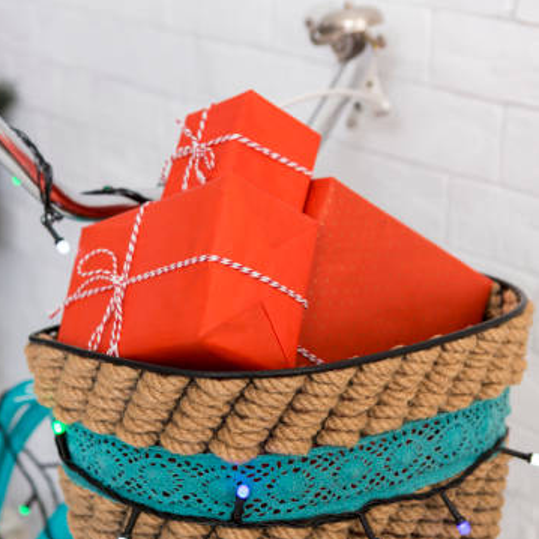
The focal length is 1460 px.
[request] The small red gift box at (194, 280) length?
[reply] 16.7cm.
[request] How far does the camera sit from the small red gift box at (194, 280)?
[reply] 96.4cm.
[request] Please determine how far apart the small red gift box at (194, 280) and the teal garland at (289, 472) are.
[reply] 14.6cm.
